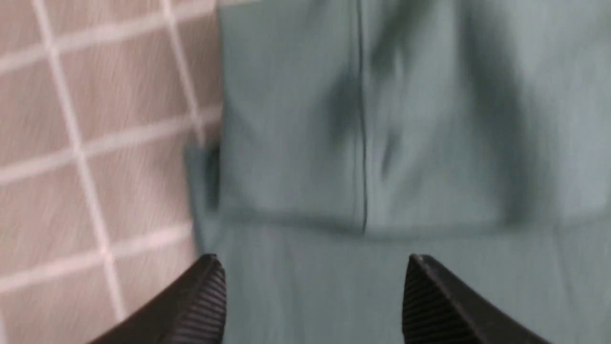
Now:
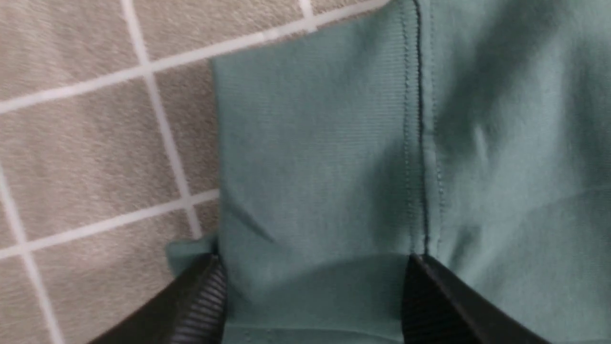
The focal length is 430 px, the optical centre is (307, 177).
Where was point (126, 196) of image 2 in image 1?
[153, 110]
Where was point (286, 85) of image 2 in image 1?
[266, 26]
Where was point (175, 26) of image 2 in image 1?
out of view
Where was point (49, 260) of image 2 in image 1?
[96, 157]
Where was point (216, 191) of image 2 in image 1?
[219, 105]
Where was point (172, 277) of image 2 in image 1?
[185, 169]
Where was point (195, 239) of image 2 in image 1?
[202, 140]
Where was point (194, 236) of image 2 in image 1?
[201, 139]
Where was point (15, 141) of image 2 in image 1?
[75, 71]
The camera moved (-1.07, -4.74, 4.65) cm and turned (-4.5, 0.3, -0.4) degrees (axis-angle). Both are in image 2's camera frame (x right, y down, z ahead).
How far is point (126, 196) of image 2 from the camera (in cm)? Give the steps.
In image 1: (153, 110)
Lens distortion: small
With the camera's turn undone = (153, 110) rotated by (4.5, -0.3, 0.4) degrees = (149, 74)
Parallax in y = 74 - 196 = -122 px
Pixels from centre = 74 - 177 = -103 px
Depth = (focal length × move down - pixels from centre × move ahead) / parallax = (430 × (-4.74) - (-103) × 4.65) / (-122) = (-2038.2 - (-478.95)) / (-122) = -1559.25 / (-122) = 12.8 cm
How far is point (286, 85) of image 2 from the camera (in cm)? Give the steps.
In image 1: (266, 26)
Lens distortion: small
With the camera's turn undone = (266, 26) rotated by (4.5, -0.3, 0.4) degrees = (264, -13)
Parallax in y = -13 - 85 = -98 px
Pixels from centre = -13 - 177 = -190 px
Depth = (focal length × move down - pixels from centre × move ahead) / parallax = (430 × (-4.74) - (-190) × 4.65) / (-98) = (-2038.2 - (-883.5)) / (-98) = -1154.7 / (-98) = 11.8 cm
